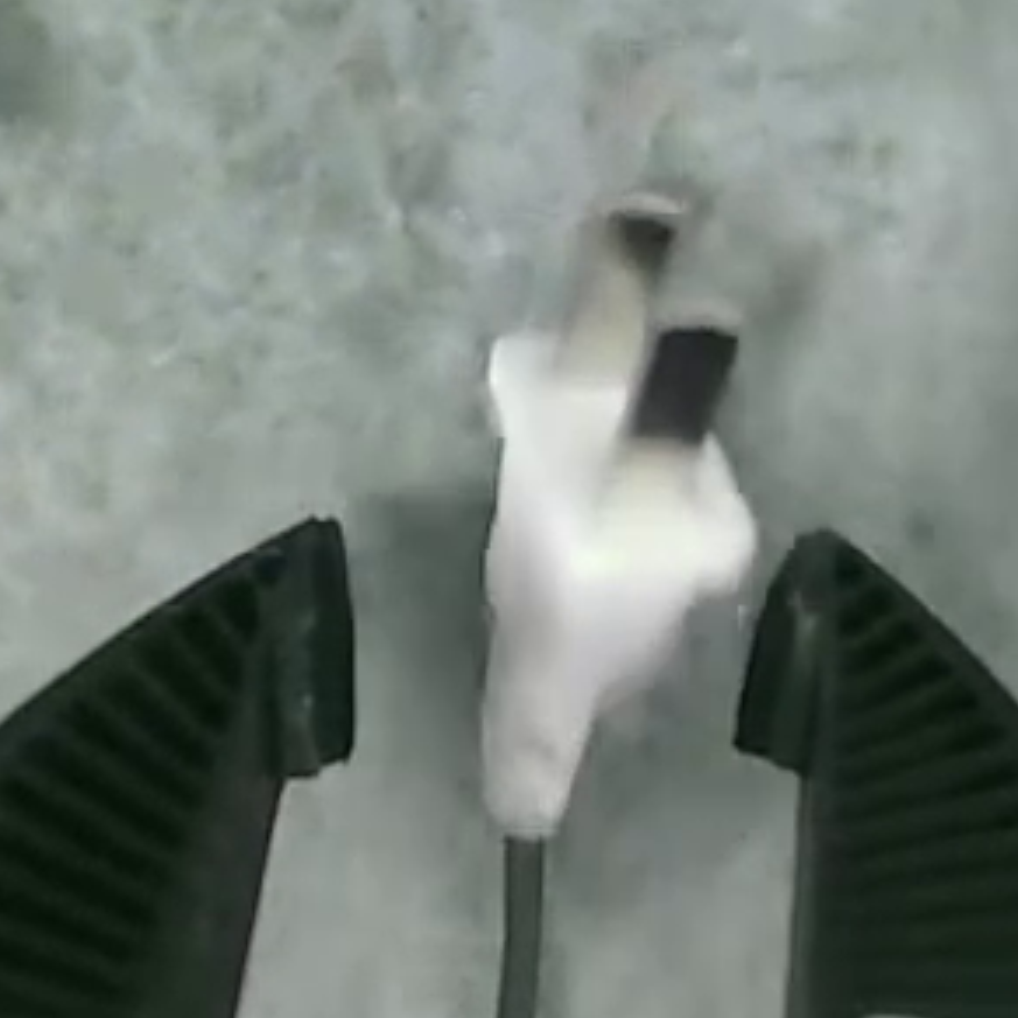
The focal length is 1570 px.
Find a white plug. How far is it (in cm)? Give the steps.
Position in the image: (624, 526)
Edge pixels: (495, 519), (754, 524)
Size in the image = √((754 − 495)² + (524 − 519)²) = 259 px
Real size ≈ 2.0 cm
Depth = focal length × real size ÷ size in the image = 1570 × 2.0 ÷ 259 = 12.1 cm
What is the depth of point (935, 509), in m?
0.126
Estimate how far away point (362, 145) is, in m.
0.113
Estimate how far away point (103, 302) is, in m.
0.118
